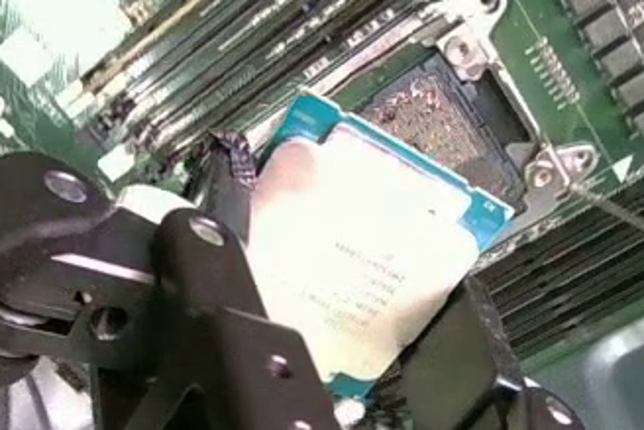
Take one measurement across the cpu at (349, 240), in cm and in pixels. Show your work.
Physical span ≈ 4.5 cm
Endpoints: (262, 171), (438, 311)
Span in the image = √((438 - 262)² + (311 - 171)²) = 225 px
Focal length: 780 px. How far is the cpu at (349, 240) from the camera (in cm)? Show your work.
Depth = focal length · physical span / span in the image = 780 · 4.5 / 225 = 15.6 cm
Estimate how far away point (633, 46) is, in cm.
21.2
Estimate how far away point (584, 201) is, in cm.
24.4
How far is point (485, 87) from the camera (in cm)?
22.6
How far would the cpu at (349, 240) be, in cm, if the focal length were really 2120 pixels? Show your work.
Depth = focal length · physical span / span in the image = 2120 · 4.5 / 225 = 42.4 cm
